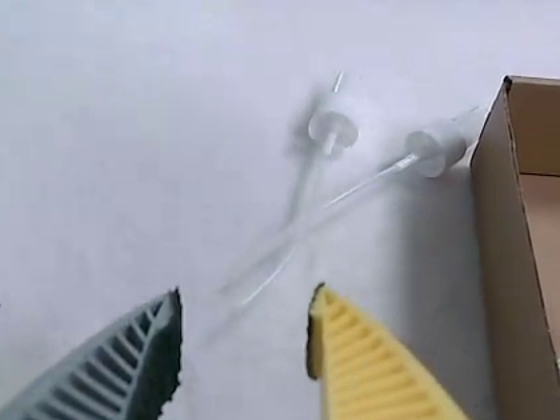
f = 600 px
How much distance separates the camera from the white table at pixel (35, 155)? That's 25.3 centimetres.
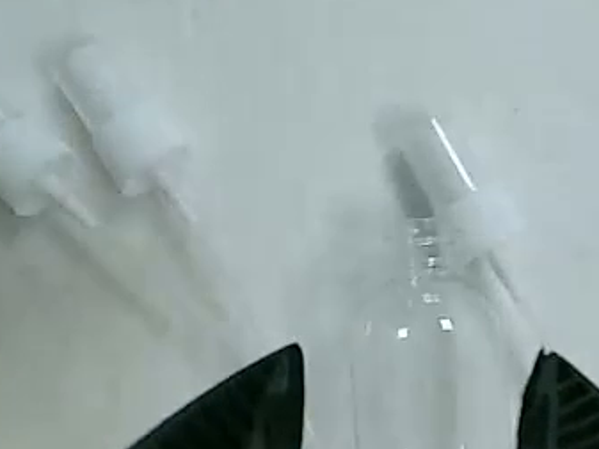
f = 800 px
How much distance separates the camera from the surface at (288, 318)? That's 24.1 centimetres.
